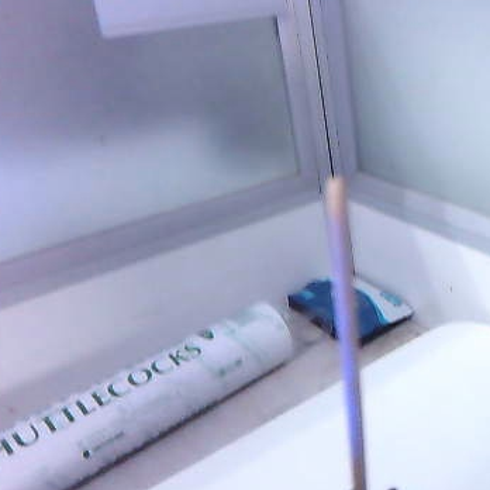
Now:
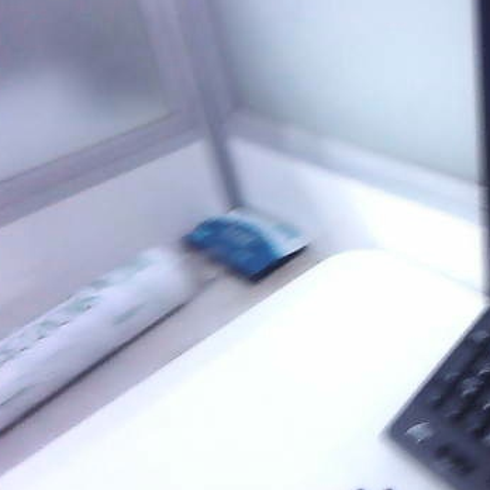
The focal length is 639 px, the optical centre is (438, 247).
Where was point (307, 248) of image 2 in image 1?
[412, 318]
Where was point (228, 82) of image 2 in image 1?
[352, 146]
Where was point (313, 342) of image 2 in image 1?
[419, 417]
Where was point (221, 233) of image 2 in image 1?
[326, 295]
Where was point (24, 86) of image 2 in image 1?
[163, 134]
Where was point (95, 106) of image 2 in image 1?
[224, 160]
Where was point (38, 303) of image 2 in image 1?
[142, 349]
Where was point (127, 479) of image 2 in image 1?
out of view
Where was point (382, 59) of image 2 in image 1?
out of view
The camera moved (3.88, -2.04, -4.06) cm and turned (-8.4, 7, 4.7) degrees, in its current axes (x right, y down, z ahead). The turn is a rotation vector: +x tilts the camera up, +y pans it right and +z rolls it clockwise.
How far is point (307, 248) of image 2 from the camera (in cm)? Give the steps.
Same point in image 1: (412, 318)
Lens distortion: small
Without the rotation = (412, 318) rotated by (8.4, -7, -4.7) degrees = (335, 229)
Disparity in x = 335 - 307 = 28 px
Pixels from centre = 335 - 438 = -103 px
Depth = (focal length * move right - pixels from centre * move ahead) / disparity = (639 * 3.88 - (-103) * (-4.06)) / 28 = (2479.32 - 418.18) / 28 = 2061.14 / 28 = 73.6 cm
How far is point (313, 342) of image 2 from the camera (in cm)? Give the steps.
Same point in image 1: (419, 417)
Lens distortion: small
Without the rotation = (419, 417) rotated by (8.4, -7, -4.7) degrees = (352, 325)
Disparity in x = 352 - 313 = 39 px
Pixels from centre = 352 - 438 = -86 px
Depth = (focal length * move right - pixels from centre * move ahead) / disparity = (639 * 3.88 - (-86) * (-4.06)) / 39 = (2479.32 - 349.16) / 39 = 2130.16 / 39 = 54.6 cm
